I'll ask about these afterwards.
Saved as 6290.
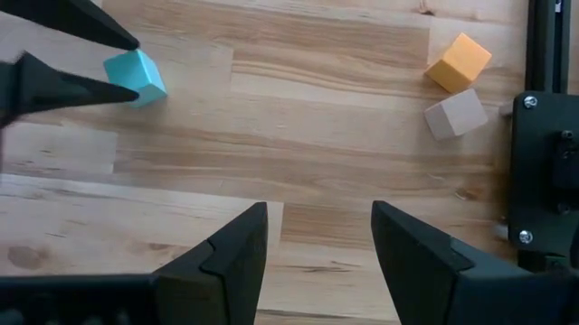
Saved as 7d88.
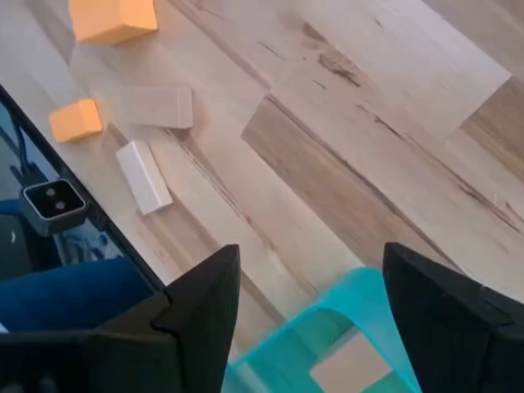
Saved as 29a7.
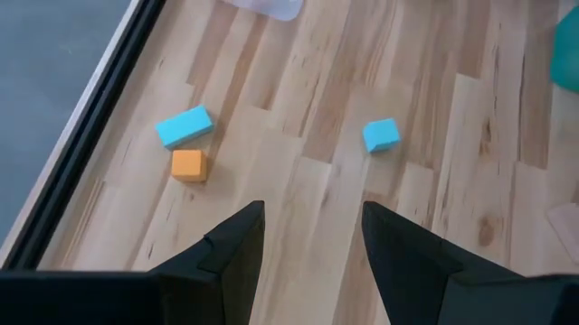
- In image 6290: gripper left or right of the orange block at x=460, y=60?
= left
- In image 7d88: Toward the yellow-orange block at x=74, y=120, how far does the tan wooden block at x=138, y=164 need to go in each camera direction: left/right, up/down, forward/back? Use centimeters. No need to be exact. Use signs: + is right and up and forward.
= -7, 4, 3
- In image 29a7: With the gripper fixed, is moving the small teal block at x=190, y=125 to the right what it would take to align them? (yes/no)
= yes
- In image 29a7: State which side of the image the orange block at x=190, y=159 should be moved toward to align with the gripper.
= right
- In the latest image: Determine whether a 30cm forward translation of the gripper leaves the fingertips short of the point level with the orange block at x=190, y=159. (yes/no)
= no
